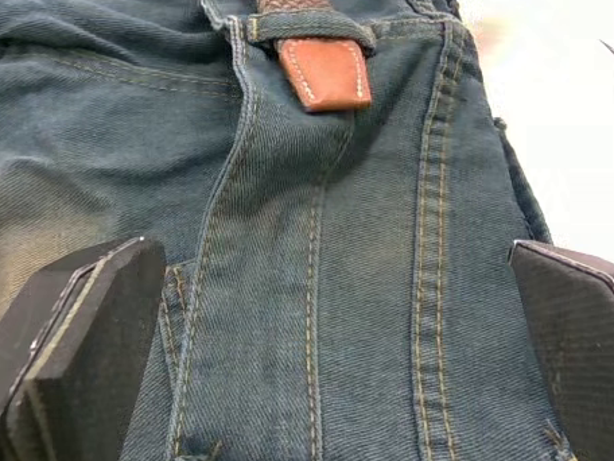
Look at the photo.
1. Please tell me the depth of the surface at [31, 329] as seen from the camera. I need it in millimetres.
65
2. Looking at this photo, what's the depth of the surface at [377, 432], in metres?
0.14
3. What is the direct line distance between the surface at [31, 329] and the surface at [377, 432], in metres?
0.10
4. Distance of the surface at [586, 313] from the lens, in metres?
0.08
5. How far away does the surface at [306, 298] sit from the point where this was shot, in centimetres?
16
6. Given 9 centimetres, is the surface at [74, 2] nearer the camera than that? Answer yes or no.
no
